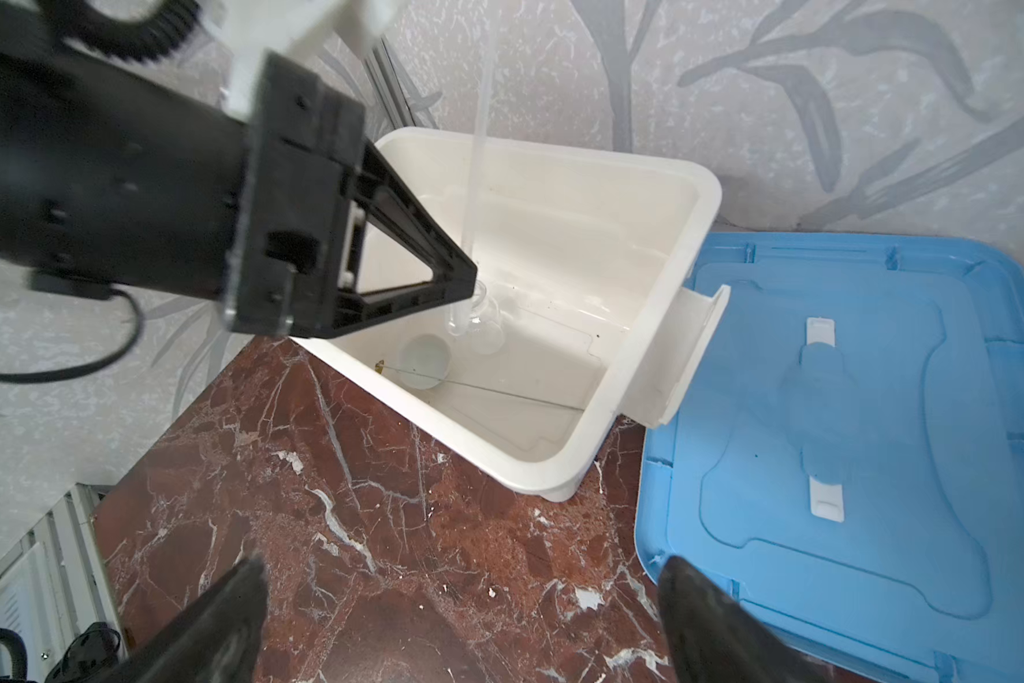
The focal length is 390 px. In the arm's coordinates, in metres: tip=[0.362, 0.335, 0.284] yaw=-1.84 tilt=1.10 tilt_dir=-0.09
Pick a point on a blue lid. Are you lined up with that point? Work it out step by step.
Blue lid: at (893, 415)
Where the gripper would land if lowered vertically: (563, 615)
Gap right in the image ≈ 0.267 m
Gap up in the image ≈ 0.117 m
Image right, in the arm's axes = (cos(yaw), sin(yaw)) = (cos(-1.84), sin(-1.84)) = (-0.266, -0.964)
Image up, in the arm's axes = (-sin(yaw), cos(yaw)) = (0.964, -0.266)
Move = gap right × image right + gap up × image up = 0.267 × (-0.266, -0.964) + 0.117 × (0.964, -0.266) = (0.042, -0.289) m
Target = tip + move = (0.362, 0.335) + (0.042, -0.289) = (0.404, 0.046) m
Distance to move = √(0.042² + (-0.289)²) = 0.292 m
Lined up (within 0.02 m)? 0.292 ≥ 0.02, so no
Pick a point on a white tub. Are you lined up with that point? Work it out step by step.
White tub: at (596, 222)
Where the gripper would land if lowered vertically: (563, 615)
Gap right in the image ≈ 0.081 m
Gap up in the image ≈ 0.264 m
Image right, in the arm's axes = (cos(yaw), sin(yaw)) = (cos(-1.84), sin(-1.84)) = (-0.266, -0.964)
Image up, in the arm's axes = (-sin(yaw), cos(yaw)) = (0.964, -0.266)
Move = gap right × image right + gap up × image up = 0.081 × (-0.266, -0.964) + 0.264 × (0.964, -0.266) = (0.233, -0.148) m
Target = tip + move = (0.362, 0.335) + (0.233, -0.148) = (0.595, 0.187) m
Distance to move = √(0.233² + (-0.148)²) = 0.276 m
Lined up (within 0.02 m)? 0.276 ≥ 0.02, so no
